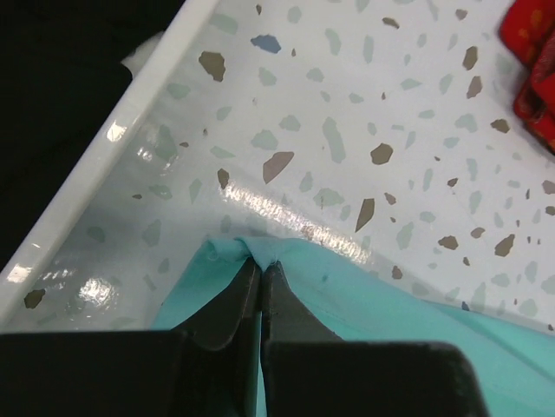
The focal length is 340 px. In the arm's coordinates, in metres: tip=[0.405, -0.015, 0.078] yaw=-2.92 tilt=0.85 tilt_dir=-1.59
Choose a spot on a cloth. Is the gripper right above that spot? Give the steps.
Cloth: pixel (512, 356)
Where the gripper would land: (239, 246)
Offset right in the image ≈ 0.220 m
Offset up in the image ≈ -0.095 m
Image right, in the arm's axes = (cos(yaw), sin(yaw)) = (cos(-2.92), sin(-2.92)) = (-0.976, -0.220)
Image up, in the arm's axes = (-sin(yaw), cos(yaw)) = (0.220, -0.976)
Move = offset right · image right + offset up · image up = 0.220 · (-0.976, -0.220) + (-0.095) · (0.220, -0.976) = (-0.236, 0.044) m
Goal = tip + move = (0.405, -0.015) + (-0.236, 0.044) = (0.169, 0.029) m
Length of the move = √((-0.236)² + 0.044²) = 0.240 m
Lined up (within 0.02 m)? 0.240 ≥ 0.02, so no
